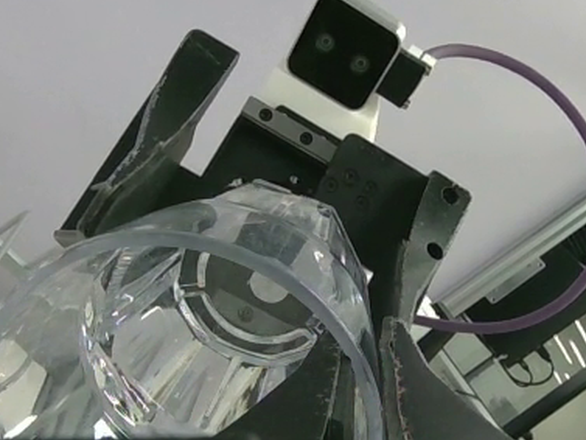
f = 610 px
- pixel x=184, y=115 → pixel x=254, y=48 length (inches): 21.3
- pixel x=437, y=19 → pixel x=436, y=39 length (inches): 1.0
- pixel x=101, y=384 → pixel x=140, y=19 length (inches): 24.8
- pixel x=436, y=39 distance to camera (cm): 77.1
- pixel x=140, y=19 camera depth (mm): 714
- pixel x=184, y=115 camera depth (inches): 8.9
